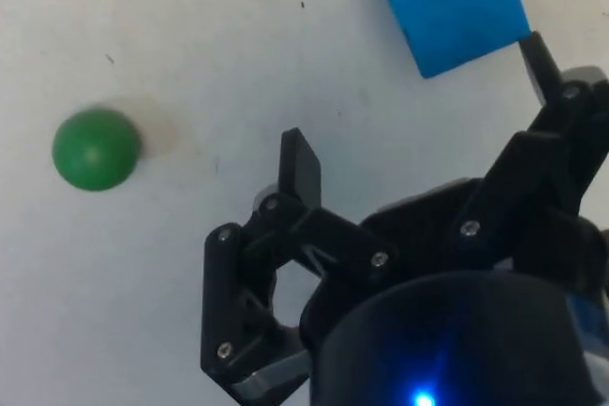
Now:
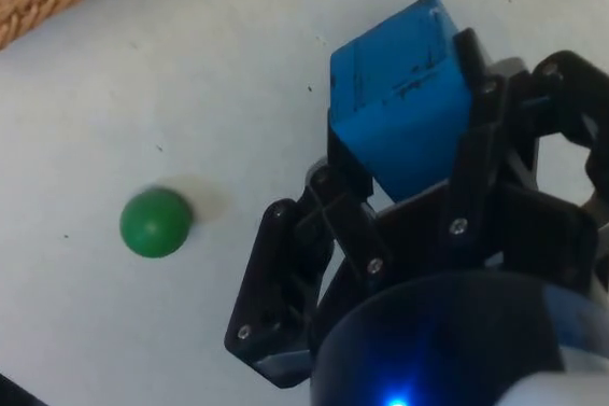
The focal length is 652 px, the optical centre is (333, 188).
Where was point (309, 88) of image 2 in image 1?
[302, 4]
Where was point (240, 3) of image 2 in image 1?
out of view
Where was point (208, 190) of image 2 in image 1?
[163, 117]
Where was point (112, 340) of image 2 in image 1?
[23, 287]
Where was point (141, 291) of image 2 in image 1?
[65, 232]
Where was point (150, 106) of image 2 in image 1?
[105, 4]
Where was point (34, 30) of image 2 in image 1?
out of view
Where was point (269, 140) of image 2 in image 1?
[245, 64]
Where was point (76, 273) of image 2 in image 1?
out of view
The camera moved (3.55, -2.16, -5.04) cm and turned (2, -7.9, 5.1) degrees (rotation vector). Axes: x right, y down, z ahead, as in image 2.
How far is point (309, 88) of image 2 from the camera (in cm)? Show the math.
In image 1: (302, 4)
Lens distortion: small
With the camera's turn undone = (302, 4) rotated by (-2, 7.9, -5.1) degrees = (377, 28)
Shift in x = 377 - 309 = 68 px
Pixels from centre = 377 - 333 = 44 px
Depth = (focal length * move right - pixels from centre * move ahead) / shift = (652 * 3.55 - 44 * (-5.04)) / 68 = (2314.6 - (-221.76)) / 68 = 2536.36 / 68 = 37.3 cm
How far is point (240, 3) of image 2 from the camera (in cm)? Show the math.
In image 1: out of view, so can't triangulate
Estimated depth ~ 34.4 cm
